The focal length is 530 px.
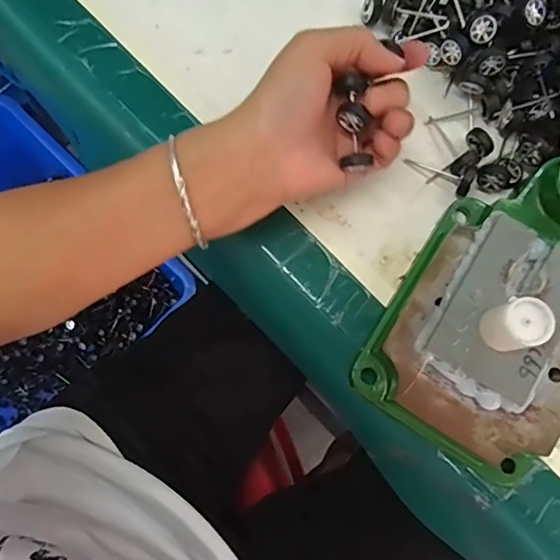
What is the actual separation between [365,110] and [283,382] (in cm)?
27.0

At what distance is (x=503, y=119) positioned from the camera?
0.371m

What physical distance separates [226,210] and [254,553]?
307 mm

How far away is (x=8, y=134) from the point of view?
34.63 inches

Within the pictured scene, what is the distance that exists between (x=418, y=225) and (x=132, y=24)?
9.70 inches

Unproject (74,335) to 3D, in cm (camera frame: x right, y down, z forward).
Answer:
(-38.3, 10.3, 95.7)

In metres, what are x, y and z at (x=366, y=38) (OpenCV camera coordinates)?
(0.047, -0.132, 0.294)

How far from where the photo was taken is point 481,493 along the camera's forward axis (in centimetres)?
32.7

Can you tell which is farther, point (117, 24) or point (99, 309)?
point (99, 309)

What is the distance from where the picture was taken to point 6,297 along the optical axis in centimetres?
27.7

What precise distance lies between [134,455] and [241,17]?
13.93 inches

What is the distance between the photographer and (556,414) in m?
0.302

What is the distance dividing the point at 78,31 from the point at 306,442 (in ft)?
2.550

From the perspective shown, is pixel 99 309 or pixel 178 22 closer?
pixel 178 22

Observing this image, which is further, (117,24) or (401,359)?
(117,24)

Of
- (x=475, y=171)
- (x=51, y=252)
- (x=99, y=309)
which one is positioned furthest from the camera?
(x=99, y=309)

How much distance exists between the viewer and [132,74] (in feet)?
1.216

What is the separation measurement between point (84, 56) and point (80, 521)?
32.3cm

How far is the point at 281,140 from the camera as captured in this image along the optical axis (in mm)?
285

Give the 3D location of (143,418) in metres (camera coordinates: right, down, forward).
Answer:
(-0.119, 0.121, 0.448)

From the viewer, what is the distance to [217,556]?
0.395m

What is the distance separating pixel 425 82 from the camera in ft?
1.244

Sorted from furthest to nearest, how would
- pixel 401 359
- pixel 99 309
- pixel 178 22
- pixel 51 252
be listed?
pixel 99 309, pixel 178 22, pixel 401 359, pixel 51 252
